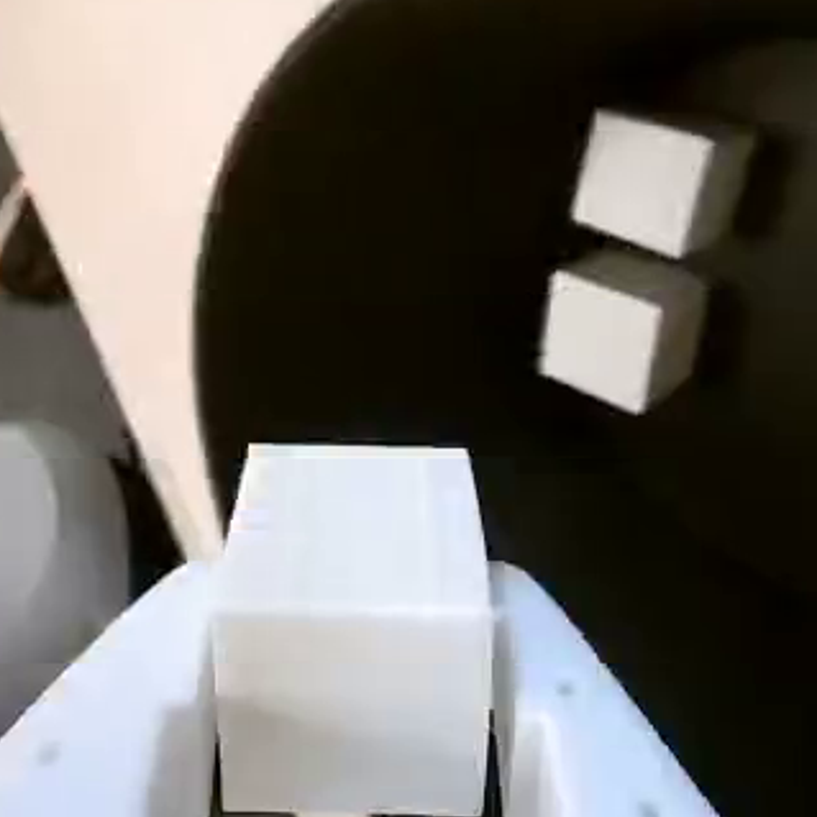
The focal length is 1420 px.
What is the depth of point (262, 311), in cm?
18.6
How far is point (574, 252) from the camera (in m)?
0.239
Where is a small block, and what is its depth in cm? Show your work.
Pixel: (626, 313)
Endpoints: (548, 311), (695, 348)
Apparent size = sqrt((695 - 548)^2 + (348 - 311)^2) = 152 px
Physical size: about 2.6 cm
Depth = focal length * physical size / apparent size = 1420 * 2.6 / 152 = 24.3 cm
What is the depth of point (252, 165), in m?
0.168
